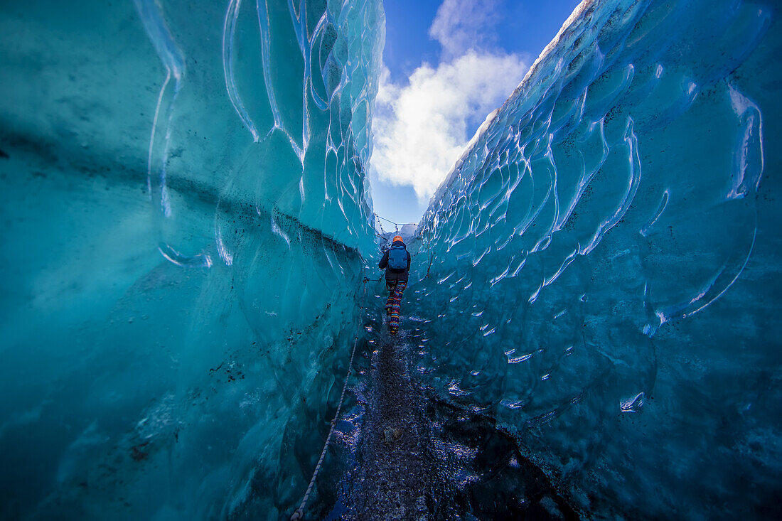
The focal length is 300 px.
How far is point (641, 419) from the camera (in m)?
2.015
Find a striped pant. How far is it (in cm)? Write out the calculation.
Location: (395, 305)
Endpoints: (391, 332), (399, 281)
Apparent size = sqrt((399 - 391)^2 + (332 - 281)^2) = 52 px
Actual size: about 86.1 cm
Depth = focal length * actual size / apparent size = 300 * 86.1 / 52 = 496.7 cm
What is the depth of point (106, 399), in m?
1.441
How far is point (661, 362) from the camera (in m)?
2.004
